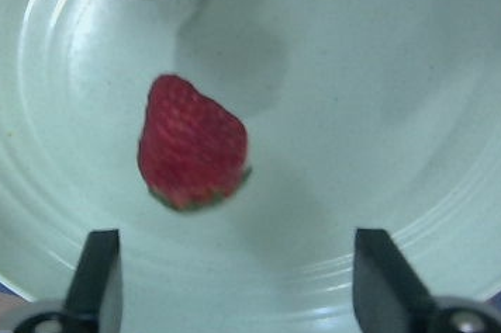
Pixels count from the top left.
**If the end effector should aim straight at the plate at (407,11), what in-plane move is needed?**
Relative to where the gripper currently aims, the plate at (407,11) lies 45mm to the right and 58mm up.

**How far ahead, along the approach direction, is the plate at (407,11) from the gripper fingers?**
Only counting the approach direction, the plate at (407,11) is forward of the fingertip plane by 28mm.

